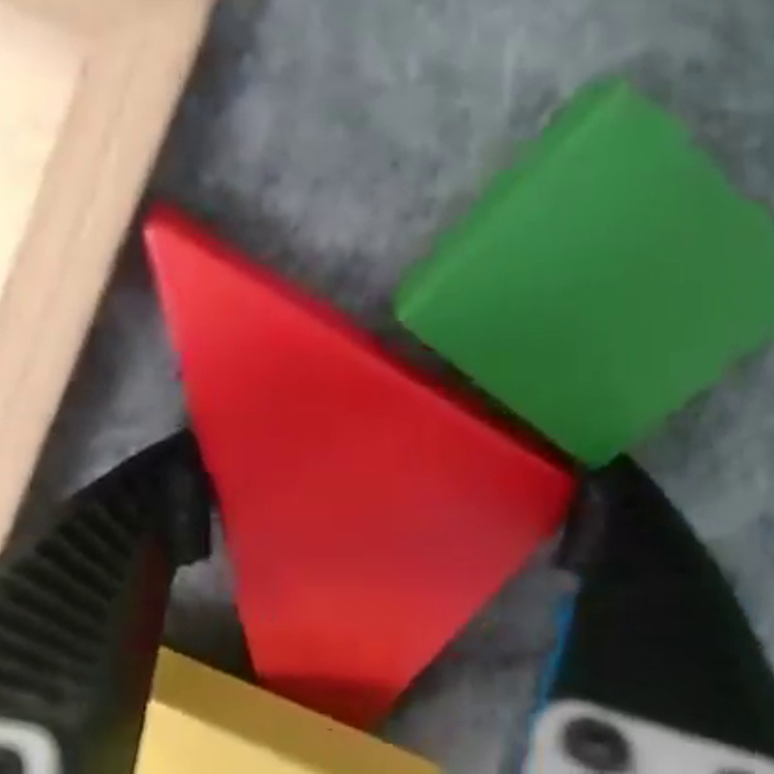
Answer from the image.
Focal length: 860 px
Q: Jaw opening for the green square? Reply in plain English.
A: I'd estimate 0.035m.
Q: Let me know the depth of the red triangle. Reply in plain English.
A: It's roughly 0.110m from the lens.
